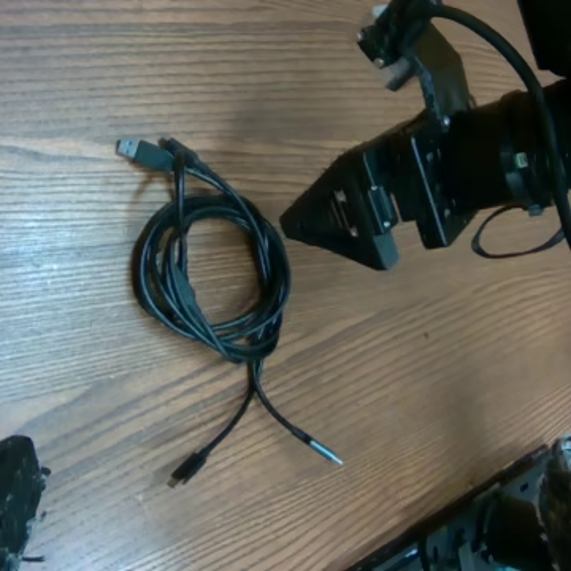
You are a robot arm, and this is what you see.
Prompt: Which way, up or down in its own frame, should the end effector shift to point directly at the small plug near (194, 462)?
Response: down

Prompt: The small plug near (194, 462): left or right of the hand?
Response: left

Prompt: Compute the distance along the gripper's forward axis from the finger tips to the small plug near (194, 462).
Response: 7.9 in

